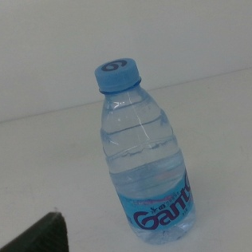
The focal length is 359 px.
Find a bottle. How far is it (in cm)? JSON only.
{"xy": [145, 160], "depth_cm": 28.3}
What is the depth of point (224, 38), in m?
0.598
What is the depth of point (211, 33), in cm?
59.2
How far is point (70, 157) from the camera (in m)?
0.501
